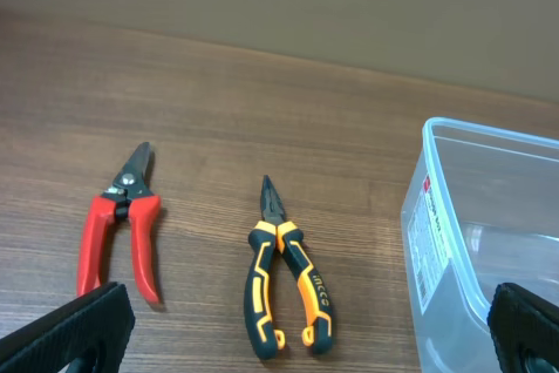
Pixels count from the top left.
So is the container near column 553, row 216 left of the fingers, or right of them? right
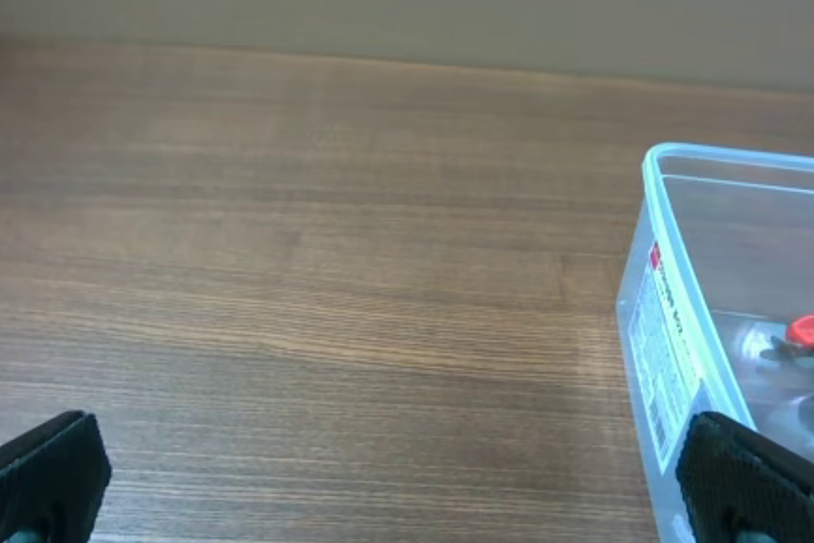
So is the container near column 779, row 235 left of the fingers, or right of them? right
